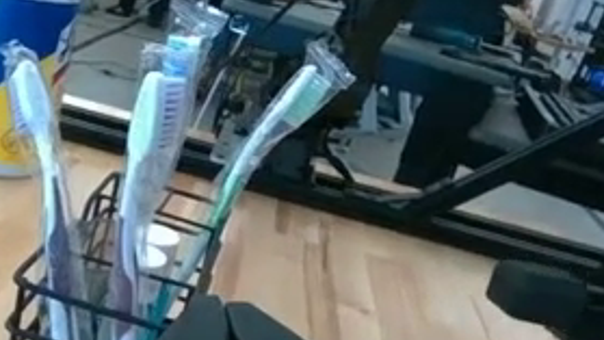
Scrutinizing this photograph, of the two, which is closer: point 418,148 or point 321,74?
point 321,74

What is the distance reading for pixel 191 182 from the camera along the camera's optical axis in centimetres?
81.5

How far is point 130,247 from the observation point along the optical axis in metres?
0.304

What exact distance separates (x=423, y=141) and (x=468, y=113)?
84 millimetres

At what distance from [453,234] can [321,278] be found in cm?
25.3

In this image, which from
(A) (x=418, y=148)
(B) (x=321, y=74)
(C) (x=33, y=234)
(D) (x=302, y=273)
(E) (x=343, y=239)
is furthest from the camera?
(A) (x=418, y=148)

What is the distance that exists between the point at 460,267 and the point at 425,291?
0.109 meters

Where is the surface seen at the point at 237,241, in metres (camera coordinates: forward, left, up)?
(0.688, 0.065, -0.070)

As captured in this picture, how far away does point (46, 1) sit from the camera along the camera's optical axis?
2.009 ft

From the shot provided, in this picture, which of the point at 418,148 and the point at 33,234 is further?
the point at 418,148

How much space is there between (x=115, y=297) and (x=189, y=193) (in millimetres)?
461

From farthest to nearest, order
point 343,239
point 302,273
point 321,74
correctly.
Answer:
point 343,239 > point 302,273 > point 321,74

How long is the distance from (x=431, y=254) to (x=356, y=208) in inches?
3.92

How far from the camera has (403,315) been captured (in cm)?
64.9

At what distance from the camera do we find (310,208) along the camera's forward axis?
2.760 feet

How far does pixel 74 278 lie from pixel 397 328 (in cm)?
37.0

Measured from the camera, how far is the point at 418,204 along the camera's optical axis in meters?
0.860

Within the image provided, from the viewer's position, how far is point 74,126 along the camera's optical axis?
850 mm

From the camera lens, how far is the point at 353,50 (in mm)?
675

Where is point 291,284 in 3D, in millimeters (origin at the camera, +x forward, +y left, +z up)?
(636, 11, -103)

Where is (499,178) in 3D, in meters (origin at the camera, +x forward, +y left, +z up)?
(0.841, -0.213, -0.011)

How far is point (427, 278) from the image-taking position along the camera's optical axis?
0.745 m

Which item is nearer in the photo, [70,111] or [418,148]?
[70,111]
